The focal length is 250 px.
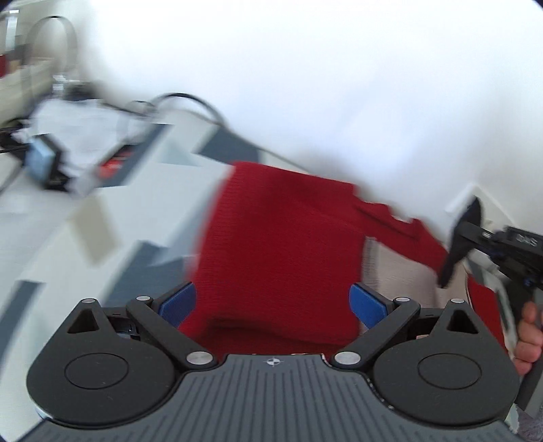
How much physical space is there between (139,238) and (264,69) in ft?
0.95

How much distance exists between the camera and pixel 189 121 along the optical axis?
35.8 centimetres

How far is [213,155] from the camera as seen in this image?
34.3 cm

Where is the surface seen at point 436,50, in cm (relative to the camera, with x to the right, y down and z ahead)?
(24.5, -25.1, 24.9)

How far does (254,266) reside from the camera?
22.0cm

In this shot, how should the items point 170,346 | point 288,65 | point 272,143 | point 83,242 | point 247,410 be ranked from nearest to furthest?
point 247,410, point 170,346, point 83,242, point 288,65, point 272,143

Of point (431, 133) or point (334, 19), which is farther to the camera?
point (431, 133)

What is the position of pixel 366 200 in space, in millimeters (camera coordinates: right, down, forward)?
(176, -35, 448)

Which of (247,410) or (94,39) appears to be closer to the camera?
(247,410)

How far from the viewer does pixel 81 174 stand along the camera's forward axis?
23.5 centimetres

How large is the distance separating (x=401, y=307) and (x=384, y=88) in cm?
34.7

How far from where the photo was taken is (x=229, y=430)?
3.5cm

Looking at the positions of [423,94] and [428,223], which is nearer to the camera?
[423,94]

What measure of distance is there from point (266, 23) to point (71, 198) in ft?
1.13

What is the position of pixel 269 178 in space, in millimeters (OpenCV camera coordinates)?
(-4, -48, 295)

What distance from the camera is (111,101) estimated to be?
361 millimetres

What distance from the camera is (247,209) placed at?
0.26 metres

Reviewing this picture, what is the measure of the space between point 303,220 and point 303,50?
243 mm

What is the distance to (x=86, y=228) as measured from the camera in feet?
0.66

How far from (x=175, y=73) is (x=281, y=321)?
38.9 cm

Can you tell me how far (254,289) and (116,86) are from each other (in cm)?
43.3

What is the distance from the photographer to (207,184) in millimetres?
305

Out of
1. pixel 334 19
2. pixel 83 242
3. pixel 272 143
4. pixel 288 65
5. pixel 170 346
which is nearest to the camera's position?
pixel 170 346
